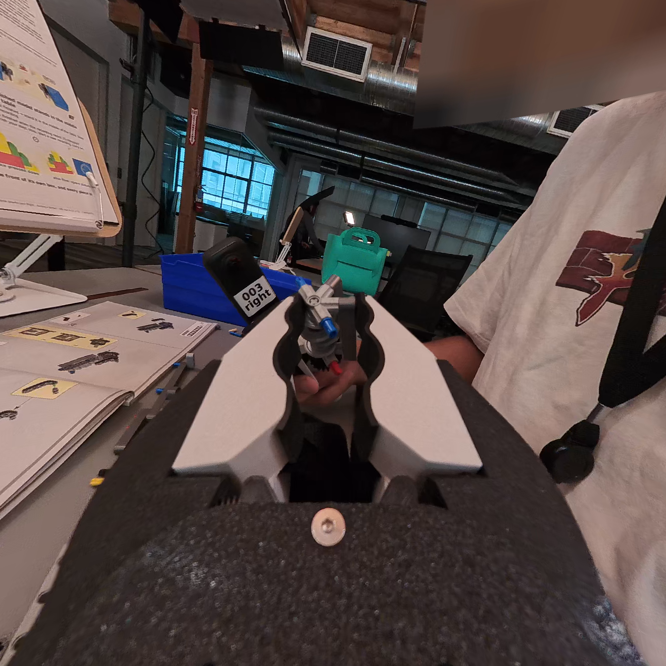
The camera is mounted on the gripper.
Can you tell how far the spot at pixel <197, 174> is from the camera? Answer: Depth: 158 inches.
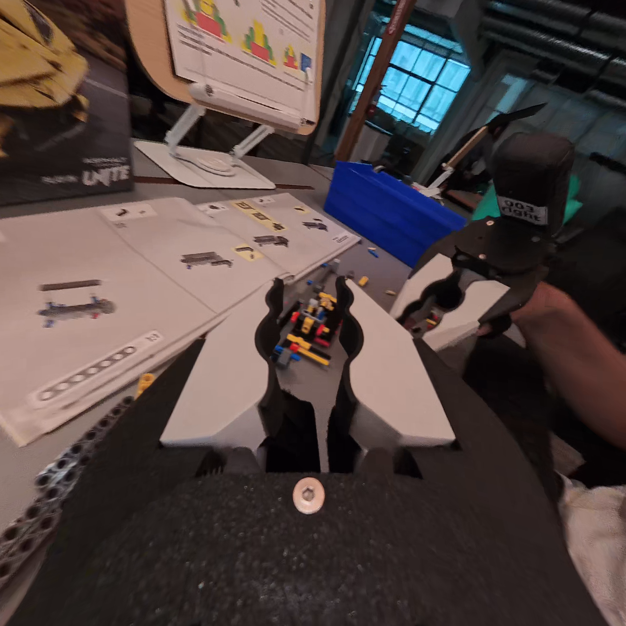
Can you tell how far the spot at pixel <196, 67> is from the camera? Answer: Depth: 13 inches.
